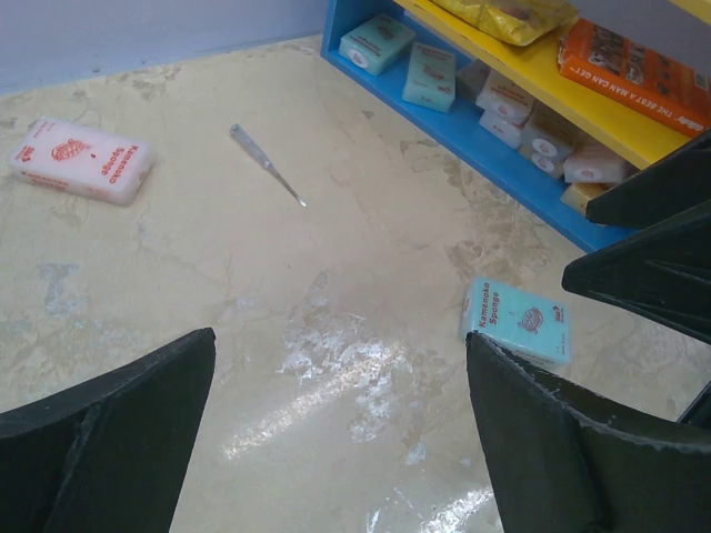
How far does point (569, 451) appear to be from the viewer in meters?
0.077

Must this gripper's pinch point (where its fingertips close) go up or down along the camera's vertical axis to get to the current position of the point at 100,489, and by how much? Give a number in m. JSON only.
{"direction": "down", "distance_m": 0.018}

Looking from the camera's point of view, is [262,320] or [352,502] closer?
[352,502]

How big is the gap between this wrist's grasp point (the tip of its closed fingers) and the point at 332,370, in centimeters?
27.0

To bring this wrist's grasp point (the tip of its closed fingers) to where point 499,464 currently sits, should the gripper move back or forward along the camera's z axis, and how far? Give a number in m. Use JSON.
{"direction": "back", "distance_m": 0.035}

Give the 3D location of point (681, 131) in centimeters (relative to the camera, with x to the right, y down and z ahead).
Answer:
(36.3, -15.8, 48.7)

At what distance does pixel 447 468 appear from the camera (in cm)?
38.7

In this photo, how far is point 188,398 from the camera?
0.409ft

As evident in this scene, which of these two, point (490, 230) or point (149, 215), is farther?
point (490, 230)

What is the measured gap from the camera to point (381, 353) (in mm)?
428

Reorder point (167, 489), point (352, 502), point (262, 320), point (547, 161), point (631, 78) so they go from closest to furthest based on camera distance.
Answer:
point (167, 489) → point (352, 502) → point (262, 320) → point (631, 78) → point (547, 161)

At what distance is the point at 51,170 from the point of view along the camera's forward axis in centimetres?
41.6

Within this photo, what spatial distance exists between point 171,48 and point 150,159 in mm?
205

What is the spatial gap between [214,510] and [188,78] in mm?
503

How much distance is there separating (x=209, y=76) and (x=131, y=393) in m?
0.576

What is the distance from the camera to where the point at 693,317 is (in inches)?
7.03

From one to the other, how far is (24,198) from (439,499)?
48.5cm

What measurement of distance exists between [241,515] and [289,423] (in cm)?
7.7

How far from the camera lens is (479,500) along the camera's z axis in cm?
38.0

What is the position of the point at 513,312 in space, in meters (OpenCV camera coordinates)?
(0.159, 0.045, 0.455)

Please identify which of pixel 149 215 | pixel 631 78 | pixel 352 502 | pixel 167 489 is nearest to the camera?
pixel 167 489

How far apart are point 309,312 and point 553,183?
39.5 cm

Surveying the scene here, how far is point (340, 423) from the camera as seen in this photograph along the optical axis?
0.385 m

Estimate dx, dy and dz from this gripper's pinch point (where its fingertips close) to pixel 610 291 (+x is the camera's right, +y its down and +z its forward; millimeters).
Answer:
(120, -15, 45)

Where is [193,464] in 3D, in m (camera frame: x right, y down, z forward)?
(-0.135, 0.155, 0.342)

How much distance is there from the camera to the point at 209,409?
0.366 metres

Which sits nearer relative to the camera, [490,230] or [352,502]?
[352,502]
